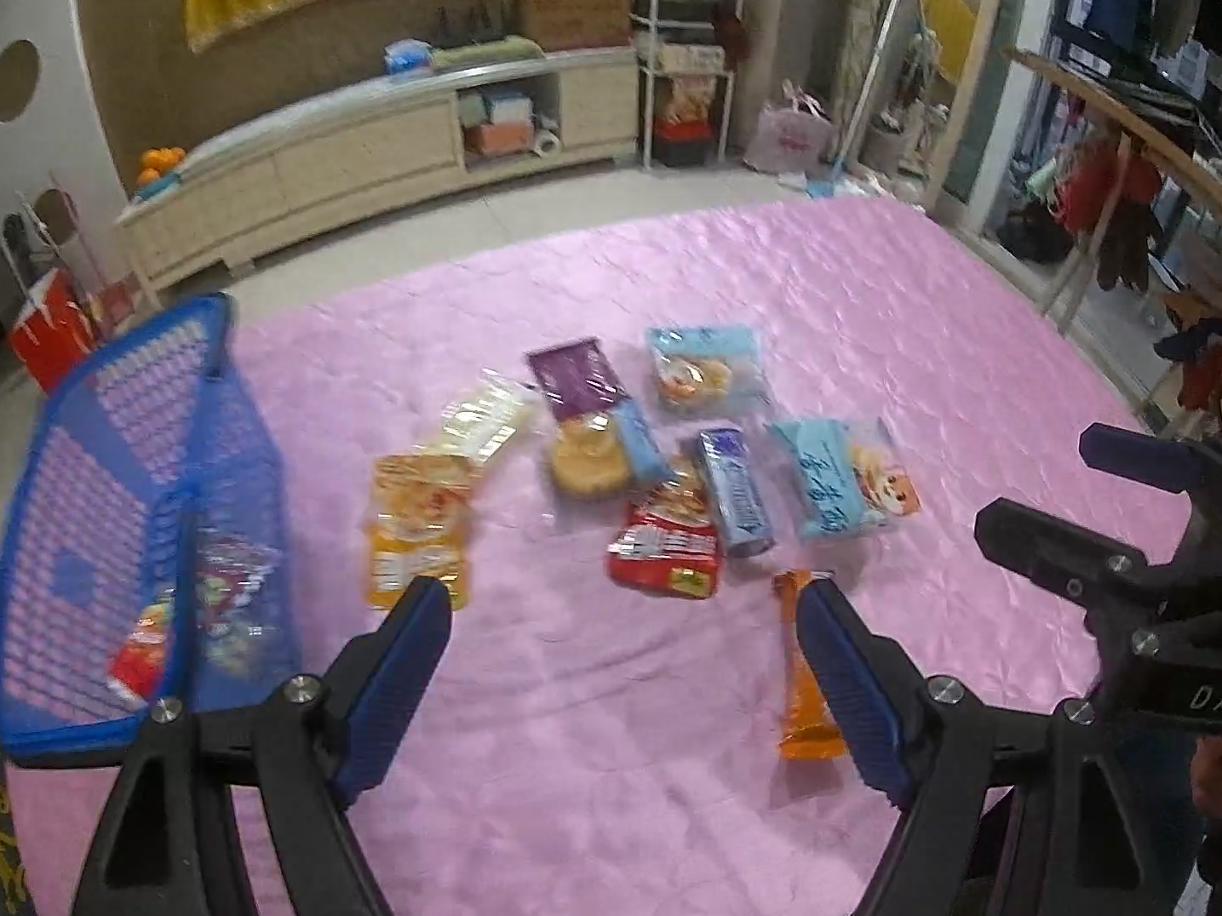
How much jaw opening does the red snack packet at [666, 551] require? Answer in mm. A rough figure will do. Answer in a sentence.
I'd estimate 52 millimeters.
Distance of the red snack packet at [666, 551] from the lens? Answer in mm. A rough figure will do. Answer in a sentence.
The red snack packet at [666, 551] sits about 276 millimeters away.
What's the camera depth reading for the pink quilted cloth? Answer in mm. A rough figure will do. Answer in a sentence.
Its depth is about 196 millimeters.
